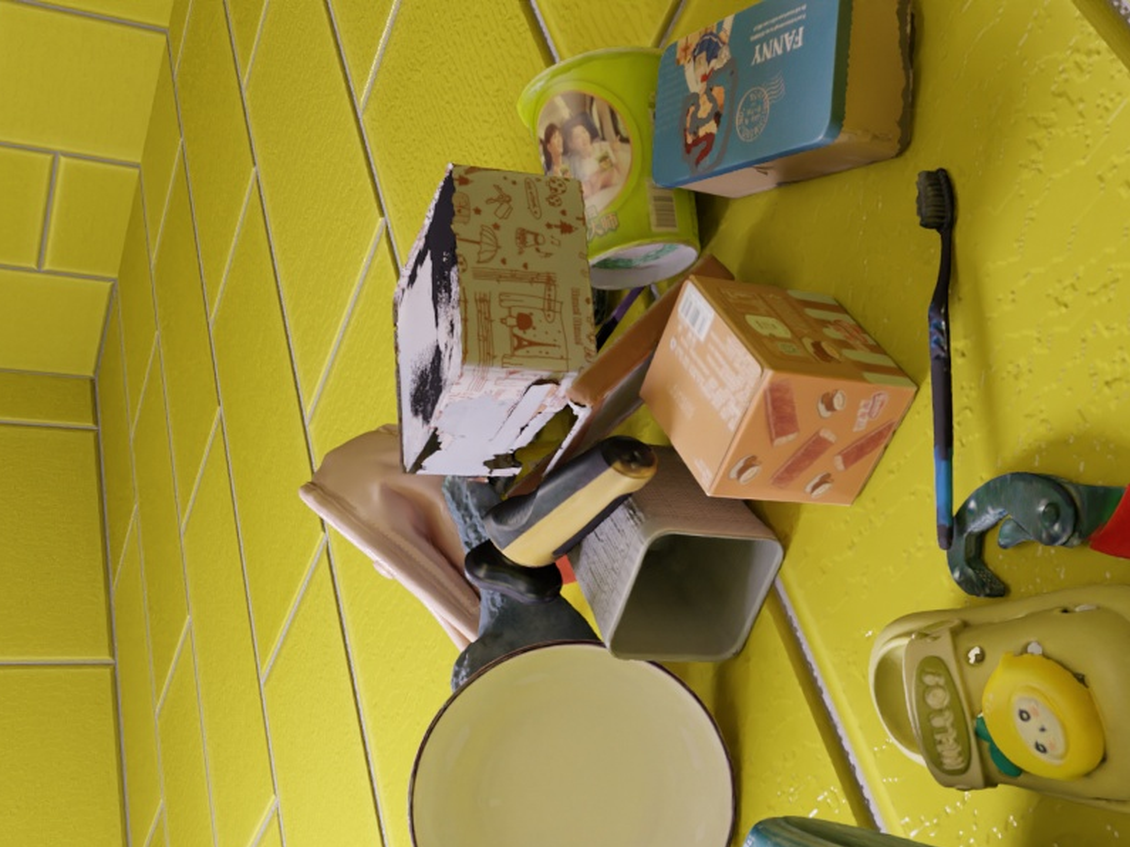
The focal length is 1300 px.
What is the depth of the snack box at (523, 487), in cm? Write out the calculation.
Opposite edges: (547, 443), (569, 584)
True size parallel to the image plane ≈ 10.2 cm
Size in pixels = sqrt((569 - 547)^2 + (584 - 443)^2) = 143 px
Depth = focal length * true size / size in pixels = 1300 * 10.2 / 143 = 92.7 cm
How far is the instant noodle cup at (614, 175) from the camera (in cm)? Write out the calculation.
Opposite edges: (586, 52), (640, 288)
True size parallel to the image plane ≈ 15.3 cm
Size in pixels = sqrt((640 - 586)^2 + (288 - 52)^2) = 242 px
Depth = focal length * true size / size in pixels = 1300 * 15.3 / 242 = 82.2 cm
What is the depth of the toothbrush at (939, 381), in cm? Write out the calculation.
Opposite edges: (939, 167), (937, 542)
True size parallel to the image plane ≈ 17.8 cm
Size in pixels = sqrt((939 - 937)^2 + (542 - 167)^2) = 375 px
Depth = focal length * true size / size in pixels = 1300 * 17.8 / 375 = 61.7 cm
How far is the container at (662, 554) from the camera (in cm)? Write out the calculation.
Opposite edges: (737, 500), (614, 654)
True size parallel to the image plane ≈ 11.8 cm
Size in pixels = sqrt((737 - 614)^2 + (654 - 500)^2) = 197 px
Depth = focal length * true size / size in pixels = 1300 * 11.8 / 197 = 77.9 cm
